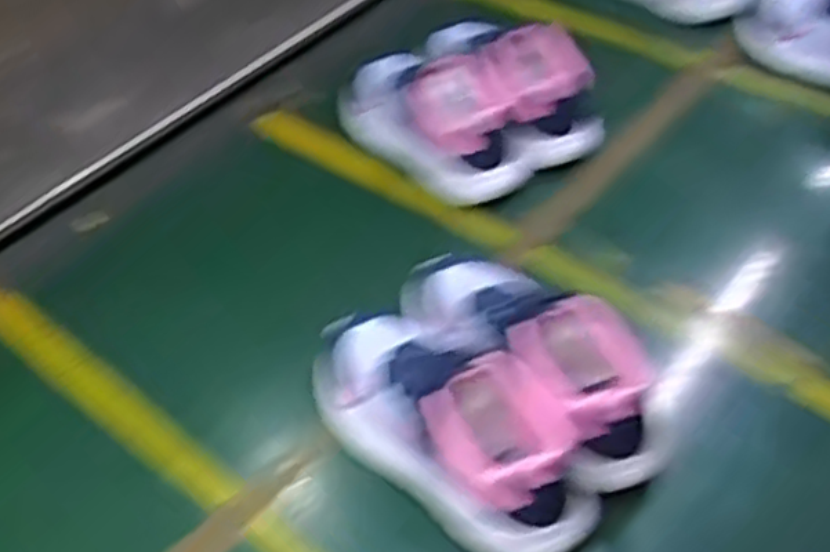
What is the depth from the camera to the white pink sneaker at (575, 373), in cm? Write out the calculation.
Opposite edges: (433, 257), (655, 475)
Actual size parallel to the image plane ≈ 23.9 cm
Size in the image = √((655 − 433)² + (475 − 257)²) = 311 px
Focal length ≈ 910 px
Distance = focal length × actual size ÷ size in the image = 910 × 23.9 ÷ 311 = 69.9 cm
